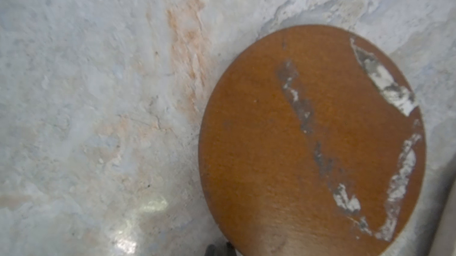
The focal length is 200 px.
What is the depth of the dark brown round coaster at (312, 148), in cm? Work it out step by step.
True size ~ 10.3 cm
Edges: (198, 152), (425, 152)
Apparent size = 425 - 198 = 227 px
Depth = focal length * true size / apparent size = 200 * 10.3 / 227 = 9.1 cm
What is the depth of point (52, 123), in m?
0.090
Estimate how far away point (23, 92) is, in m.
0.089
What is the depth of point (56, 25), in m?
0.091
